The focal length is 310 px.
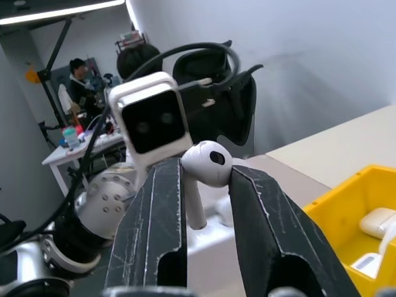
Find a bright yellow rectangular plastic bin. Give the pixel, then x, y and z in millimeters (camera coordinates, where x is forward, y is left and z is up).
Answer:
(374,219), at (387, -221, -89)

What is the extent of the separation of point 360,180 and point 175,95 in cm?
30.0

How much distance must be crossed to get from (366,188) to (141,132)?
1.080ft

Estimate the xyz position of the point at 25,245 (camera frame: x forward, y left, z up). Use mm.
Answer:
(305, 180, -100)

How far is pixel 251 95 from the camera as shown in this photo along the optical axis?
1012 millimetres

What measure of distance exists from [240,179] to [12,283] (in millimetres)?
291

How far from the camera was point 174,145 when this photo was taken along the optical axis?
0.714 feet

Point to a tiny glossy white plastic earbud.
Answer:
[202,171]

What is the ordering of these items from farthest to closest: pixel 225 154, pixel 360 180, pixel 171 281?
pixel 360 180, pixel 225 154, pixel 171 281

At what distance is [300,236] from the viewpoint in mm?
65

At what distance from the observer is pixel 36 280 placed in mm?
281

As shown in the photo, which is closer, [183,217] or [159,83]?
[183,217]

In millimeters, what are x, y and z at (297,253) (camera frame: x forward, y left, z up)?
(62, -20, -21)

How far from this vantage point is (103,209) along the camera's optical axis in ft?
0.916

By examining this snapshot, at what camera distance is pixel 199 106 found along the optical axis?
8.96 inches

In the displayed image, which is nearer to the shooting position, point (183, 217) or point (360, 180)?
point (183, 217)

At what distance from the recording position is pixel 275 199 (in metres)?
0.074

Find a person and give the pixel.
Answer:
(82,79)

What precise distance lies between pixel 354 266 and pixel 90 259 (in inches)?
10.93

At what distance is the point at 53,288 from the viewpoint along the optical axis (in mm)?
288
